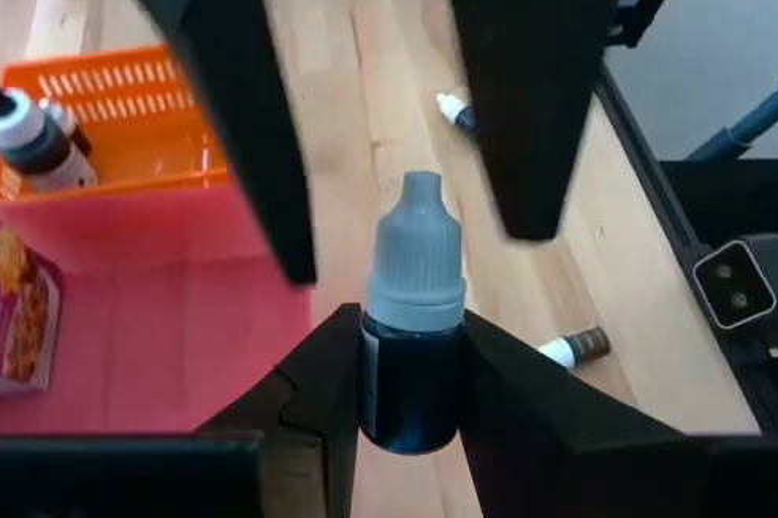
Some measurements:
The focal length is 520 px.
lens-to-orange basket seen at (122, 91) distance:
36.0 centimeters
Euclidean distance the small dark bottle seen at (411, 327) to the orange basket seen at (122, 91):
34.7 centimeters
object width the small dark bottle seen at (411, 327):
1.7 centimeters
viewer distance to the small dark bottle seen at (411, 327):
8.3 centimeters
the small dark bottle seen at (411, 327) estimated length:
4.8 centimeters
